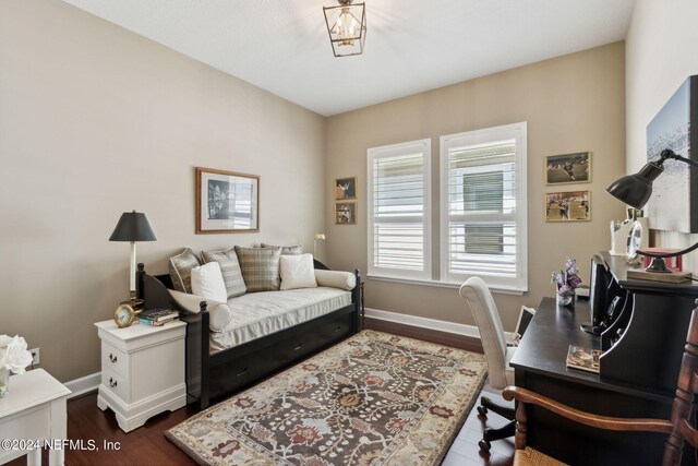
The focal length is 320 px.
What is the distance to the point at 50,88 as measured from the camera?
2.29m

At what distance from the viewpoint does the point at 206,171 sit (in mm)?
3246

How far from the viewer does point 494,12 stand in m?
2.46

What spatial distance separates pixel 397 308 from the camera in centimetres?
416

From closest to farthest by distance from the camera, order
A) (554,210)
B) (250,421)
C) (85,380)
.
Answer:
(250,421) < (85,380) < (554,210)

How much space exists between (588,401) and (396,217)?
10.1 ft

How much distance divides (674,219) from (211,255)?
10.7 feet

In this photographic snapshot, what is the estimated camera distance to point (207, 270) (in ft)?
9.03

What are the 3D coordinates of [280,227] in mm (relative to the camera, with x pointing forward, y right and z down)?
(4121, -885, -71)

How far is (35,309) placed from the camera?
2.23 metres

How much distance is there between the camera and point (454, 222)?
147 inches

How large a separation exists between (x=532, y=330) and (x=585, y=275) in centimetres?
176

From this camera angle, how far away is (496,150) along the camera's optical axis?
3.46m

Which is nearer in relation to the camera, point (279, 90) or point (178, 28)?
point (178, 28)

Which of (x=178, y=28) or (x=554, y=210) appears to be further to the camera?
(x=554, y=210)

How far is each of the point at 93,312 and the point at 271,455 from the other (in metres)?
1.87

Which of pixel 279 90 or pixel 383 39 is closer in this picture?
pixel 383 39

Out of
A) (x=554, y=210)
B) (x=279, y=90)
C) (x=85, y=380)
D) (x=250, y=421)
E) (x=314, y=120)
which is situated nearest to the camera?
(x=250, y=421)

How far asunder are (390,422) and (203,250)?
2.38 m

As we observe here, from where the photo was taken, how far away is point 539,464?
45.8 inches

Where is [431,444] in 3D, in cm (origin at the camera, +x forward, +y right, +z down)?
(184, 48, 123)

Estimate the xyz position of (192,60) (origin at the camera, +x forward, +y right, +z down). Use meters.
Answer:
(3.15, -1.55, -1.71)

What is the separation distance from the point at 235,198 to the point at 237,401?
2.10m
